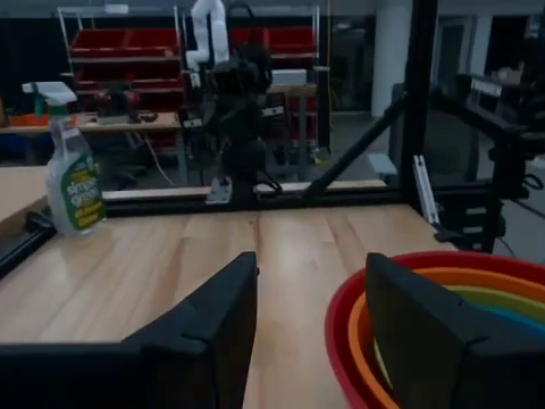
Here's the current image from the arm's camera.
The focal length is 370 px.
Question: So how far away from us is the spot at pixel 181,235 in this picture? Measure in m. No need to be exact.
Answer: Roughly 0.70 meters from the viewpoint.

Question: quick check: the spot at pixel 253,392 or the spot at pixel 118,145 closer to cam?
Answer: That would be the spot at pixel 253,392.

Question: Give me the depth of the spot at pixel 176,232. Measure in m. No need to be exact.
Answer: It's about 0.71 meters away.

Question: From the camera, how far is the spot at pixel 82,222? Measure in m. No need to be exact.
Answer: Somewhere near 0.71 meters.

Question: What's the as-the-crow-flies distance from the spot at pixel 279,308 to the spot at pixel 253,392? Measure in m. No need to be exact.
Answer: Roughly 0.13 meters.

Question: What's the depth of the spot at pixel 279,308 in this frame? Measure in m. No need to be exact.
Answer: It's about 0.47 meters away.

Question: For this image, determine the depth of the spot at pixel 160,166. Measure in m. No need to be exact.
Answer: Approximately 3.69 meters.

